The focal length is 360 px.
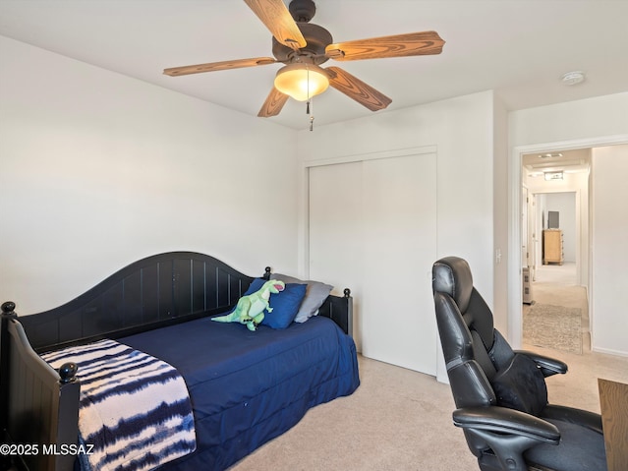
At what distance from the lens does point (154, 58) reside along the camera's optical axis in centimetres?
231

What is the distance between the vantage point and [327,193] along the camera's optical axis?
398cm

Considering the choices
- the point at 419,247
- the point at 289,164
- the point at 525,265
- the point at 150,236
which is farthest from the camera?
the point at 525,265

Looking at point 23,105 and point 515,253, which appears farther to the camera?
point 515,253

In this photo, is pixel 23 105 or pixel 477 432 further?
pixel 23 105

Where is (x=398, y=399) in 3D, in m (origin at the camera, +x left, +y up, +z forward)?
(-0.66, -1.27, 2.76)

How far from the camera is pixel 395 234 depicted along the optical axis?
3.42 meters

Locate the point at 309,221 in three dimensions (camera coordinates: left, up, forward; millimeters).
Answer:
(56, 160, 4117)

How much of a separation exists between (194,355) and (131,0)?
190 centimetres

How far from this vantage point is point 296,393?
2.43 m

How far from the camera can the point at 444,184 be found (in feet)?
10.1

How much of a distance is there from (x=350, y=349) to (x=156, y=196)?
1.98 m

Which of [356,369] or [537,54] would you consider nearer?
[537,54]

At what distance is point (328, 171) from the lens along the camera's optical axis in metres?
3.96

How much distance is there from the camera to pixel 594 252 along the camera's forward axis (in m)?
3.94

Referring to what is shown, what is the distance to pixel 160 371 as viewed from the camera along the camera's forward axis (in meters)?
1.82

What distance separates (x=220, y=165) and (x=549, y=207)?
11.8 metres

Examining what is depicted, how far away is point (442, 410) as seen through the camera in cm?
260

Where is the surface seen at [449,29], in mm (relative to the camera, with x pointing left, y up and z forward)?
(-748, 1133, 1964)

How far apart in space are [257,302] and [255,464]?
1.08 metres

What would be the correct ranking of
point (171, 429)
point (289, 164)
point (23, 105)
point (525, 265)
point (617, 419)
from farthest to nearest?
1. point (525, 265)
2. point (289, 164)
3. point (23, 105)
4. point (171, 429)
5. point (617, 419)

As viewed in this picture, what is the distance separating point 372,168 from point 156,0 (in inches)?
91.8

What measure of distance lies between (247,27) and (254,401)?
2140 mm
